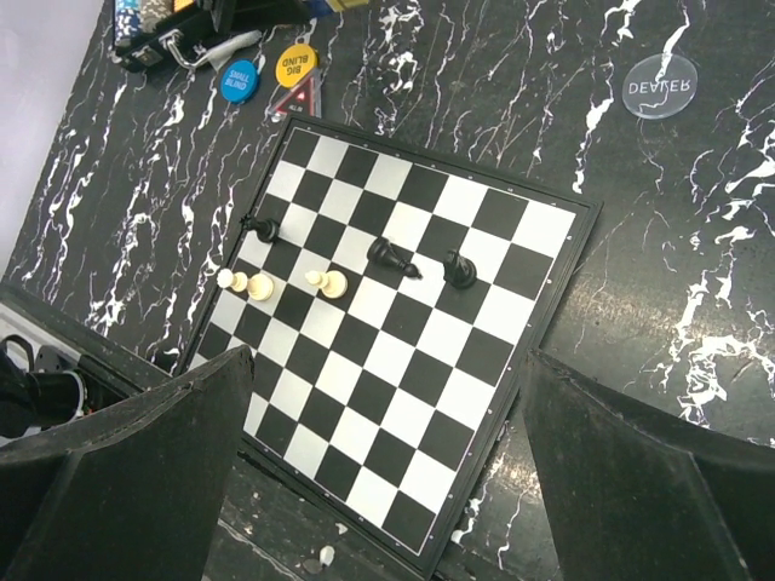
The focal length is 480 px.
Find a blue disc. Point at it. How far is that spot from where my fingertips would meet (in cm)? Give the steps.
Where the fingertips would meet: at (383, 358), depth ≈ 14.9 cm
Blue disc: at (240, 78), depth ≈ 54.0 cm
Ahead = object depth - fingertip depth = 54.0 - 14.9 = 39.1 cm
Right of the fingertips ≈ -16.8 cm
Down from the fingertips ≈ -26.9 cm
Total distance = √(ahead² + right² + down²) = √(39.1² + (-16.8)² + (-26.9)²) = 50.3 cm
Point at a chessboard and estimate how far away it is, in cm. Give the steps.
Position in the image: (385, 386)
Edge pixels: (298, 486), (445, 161)
Apparent size = √((445 - 298)² + (486 - 161)²) = 357 px
True size ≈ 30.7 cm
Depth = focal length · true size / apparent size = 480 · 30.7 / 357 = 41.3 cm
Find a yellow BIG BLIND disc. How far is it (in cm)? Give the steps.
Position in the image: (297, 61)
Edge pixels: (278, 80), (311, 48)
Apparent size = √((311 - 278)² + (80 - 48)²) = 46 px
True size ≈ 4.9 cm
Depth = focal length · true size / apparent size = 480 · 4.9 / 46 = 51.1 cm
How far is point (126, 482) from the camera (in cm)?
7.8
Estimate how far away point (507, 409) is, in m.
0.351
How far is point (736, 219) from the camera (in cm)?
32.5
